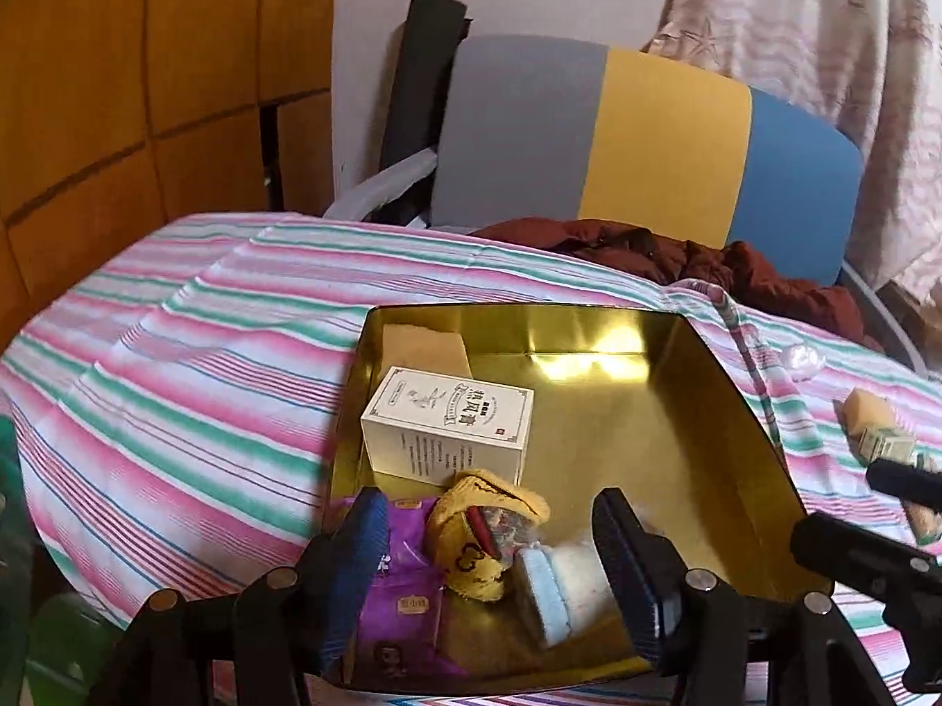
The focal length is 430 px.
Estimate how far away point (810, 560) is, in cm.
9.8
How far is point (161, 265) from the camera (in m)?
0.473
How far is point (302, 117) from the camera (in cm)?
103.5
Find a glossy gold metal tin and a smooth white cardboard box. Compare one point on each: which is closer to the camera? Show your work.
Glossy gold metal tin: pixel (729, 451), depth ≈ 28.6 cm
Smooth white cardboard box: pixel (448, 427), depth ≈ 23.8 cm
Depths: 23.8 < 28.6
Closer: smooth white cardboard box
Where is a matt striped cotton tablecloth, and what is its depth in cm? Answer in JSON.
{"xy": [173, 395], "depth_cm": 30.2}
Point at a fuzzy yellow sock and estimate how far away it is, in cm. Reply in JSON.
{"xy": [454, 540], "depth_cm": 18.8}
